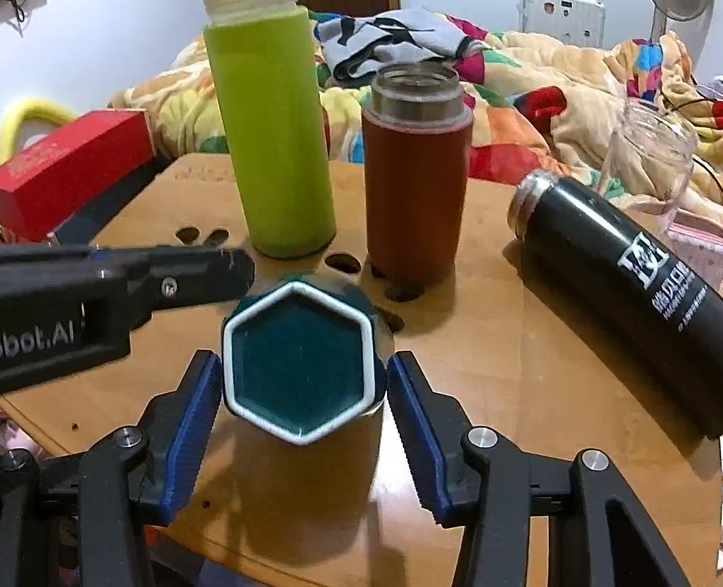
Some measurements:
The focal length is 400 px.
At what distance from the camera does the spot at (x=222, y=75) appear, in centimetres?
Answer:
18.4 centimetres
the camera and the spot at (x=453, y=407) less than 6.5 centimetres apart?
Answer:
No
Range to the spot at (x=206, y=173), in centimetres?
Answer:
37.0 centimetres
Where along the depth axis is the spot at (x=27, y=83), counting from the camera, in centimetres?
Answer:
84.2 centimetres
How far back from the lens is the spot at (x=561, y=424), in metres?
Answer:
0.188 metres
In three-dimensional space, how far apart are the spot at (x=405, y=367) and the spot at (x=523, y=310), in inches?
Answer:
6.3 inches
